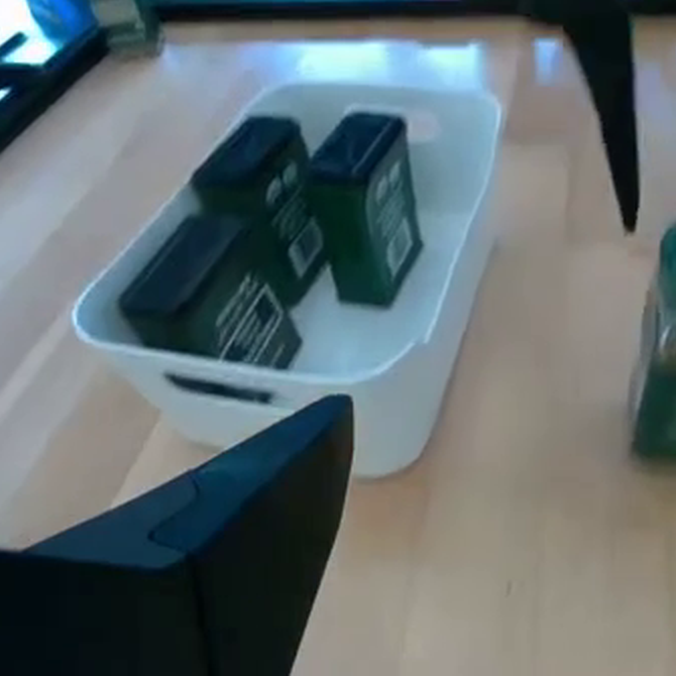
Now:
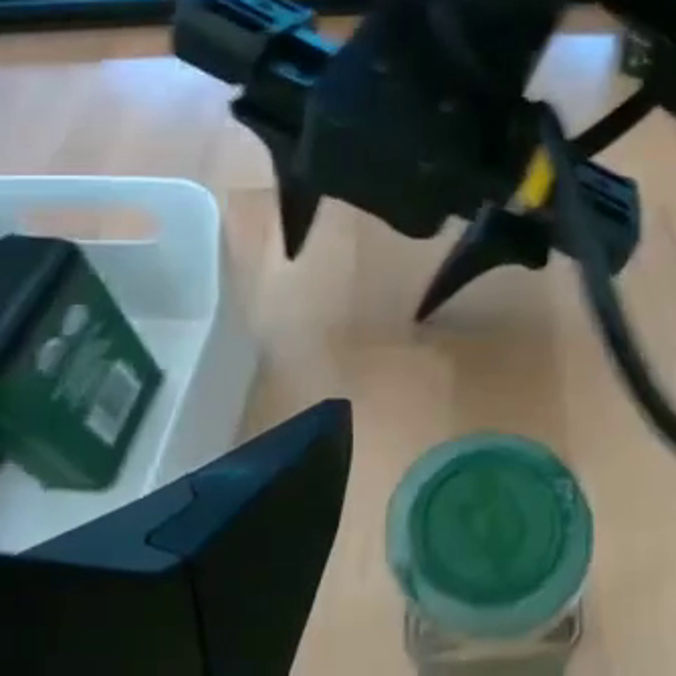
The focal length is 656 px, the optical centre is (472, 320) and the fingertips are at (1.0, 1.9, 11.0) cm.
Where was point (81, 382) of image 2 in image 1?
[389, 220]
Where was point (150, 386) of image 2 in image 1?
[415, 247]
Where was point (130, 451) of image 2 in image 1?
[400, 289]
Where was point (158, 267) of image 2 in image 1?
[438, 160]
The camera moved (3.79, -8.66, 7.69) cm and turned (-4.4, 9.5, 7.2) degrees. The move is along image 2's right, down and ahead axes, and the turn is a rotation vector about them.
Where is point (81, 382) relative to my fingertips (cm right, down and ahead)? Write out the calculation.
Match in image 1: (389, 220)
Lens distortion: small
With the camera's turn undone = (389, 220) rotated by (4.4, -9.5, -7.2) degrees = (257, 182)
Disparity in y = 182 - 382 = -200 px
Pixels from centre = 182 - 320 = -138 px
Depth = (focal length · move down - pixels from centre · move ahead) / disparity = (656 · (-8.66) - (-138) · 7.69) / (-200) = (-5680.96 - (-1061.22)) / (-200) = -4619.74 / (-200) = 23.1 cm
Right of the camera = (x - centre x) · depth / focal length = (81 - 472) · 23.1 / 656 = -13.8 cm
Down from the camera = (y - centre y) · depth / focal length = (382 - 320) · 23.1 / 656 = 2.2 cm
From the fingertips = (right, down, depth) - fingertips = (-13.8, 2.2, 23.1) - (1.0, 1.9, 11.0) = (-14.8, 0.3, 12.1) cm
Between the fingers? no
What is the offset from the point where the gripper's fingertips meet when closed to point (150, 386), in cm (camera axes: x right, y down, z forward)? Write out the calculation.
Match in image 1: (415, 247)
Lens distortion: small
With the camera's turn undone = (415, 247) rotated by (4.4, -9.5, -7.2) degrees = (289, 208)
Disparity in y = 208 - 386 = -178 px
Pixels from centre = 208 - 320 = -112 px
Depth = (focal length · move down - pixels from centre · move ahead) / disparity = (656 · (-8.66) - (-112) · 7.69) / (-178) = (-5680.96 - (-861.28)) / (-178) = -4819.68 / (-178) = 27.1 cm
Right of the camera = (x - centre x) · depth / focal length = (150 - 472) · 27.1 / 656 = -13.3 cm
Down from the camera = (y - centre y) · depth / focal length = (386 - 320) · 27.1 / 656 = 2.7 cm
From the fingertips = (right, down, depth) - fingertips = (-13.3, 2.7, 27.1) - (1.0, 1.9, 11.0) = (-14.3, 0.8, 16.1) cm
Between the fingers? no
